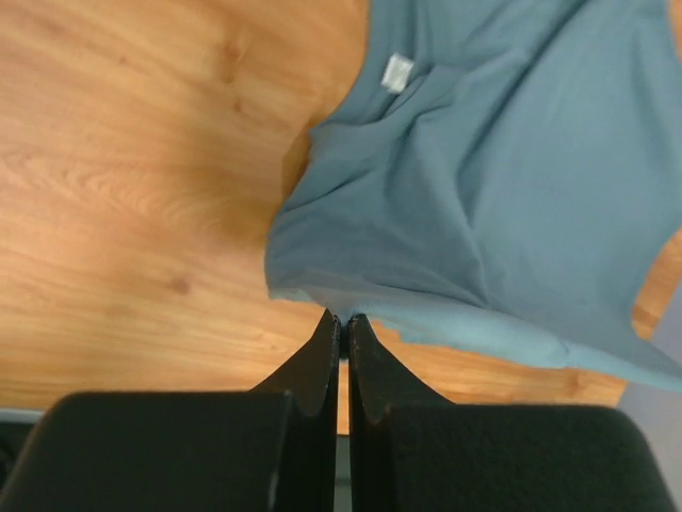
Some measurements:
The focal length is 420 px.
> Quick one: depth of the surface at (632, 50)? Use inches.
I'd estimate 18.6 inches.
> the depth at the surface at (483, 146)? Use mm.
Depth: 403 millimetres.
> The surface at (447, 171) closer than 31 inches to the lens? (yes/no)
Yes
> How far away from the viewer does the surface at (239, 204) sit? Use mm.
Looks like 324 millimetres.
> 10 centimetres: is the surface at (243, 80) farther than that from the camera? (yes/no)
Yes
